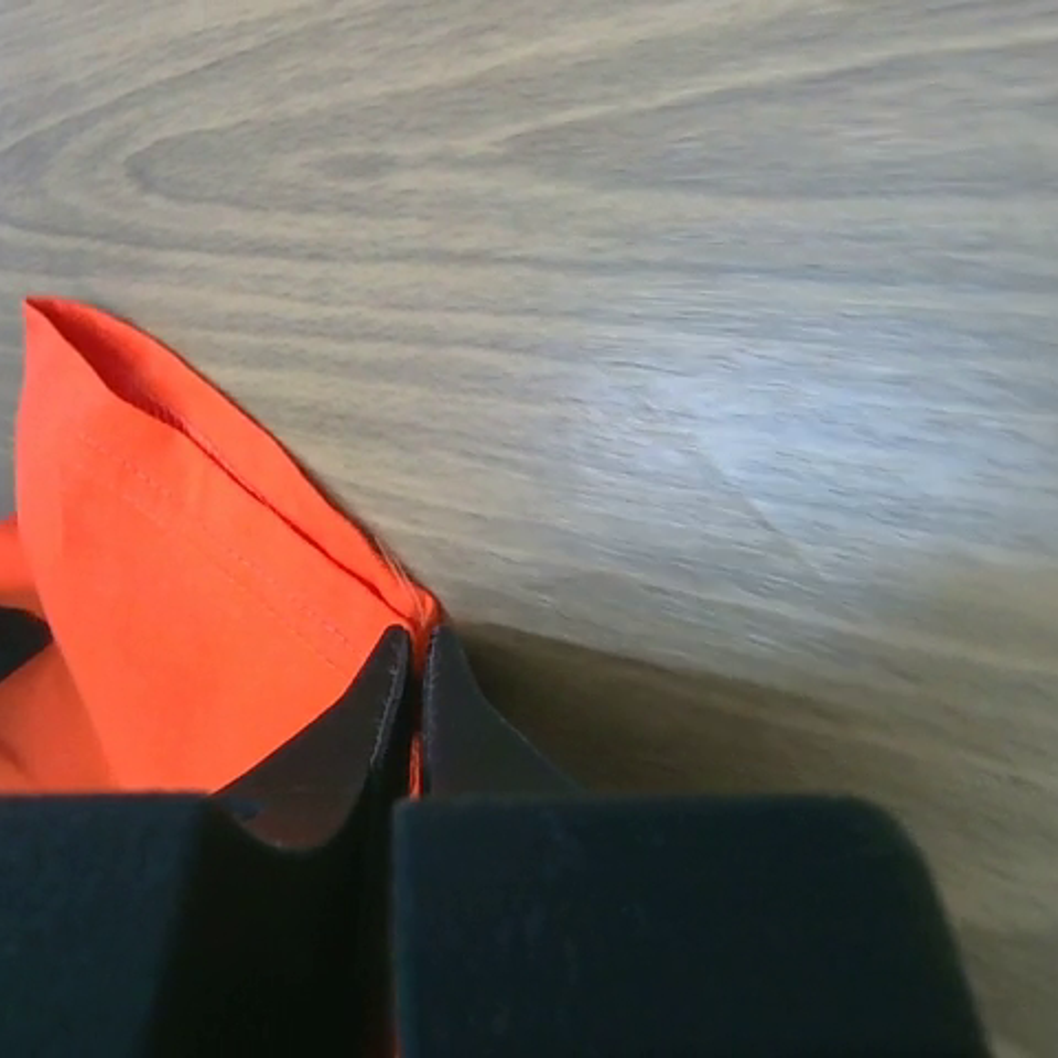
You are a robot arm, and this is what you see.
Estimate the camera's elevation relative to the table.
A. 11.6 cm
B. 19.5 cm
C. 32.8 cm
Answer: A. 11.6 cm
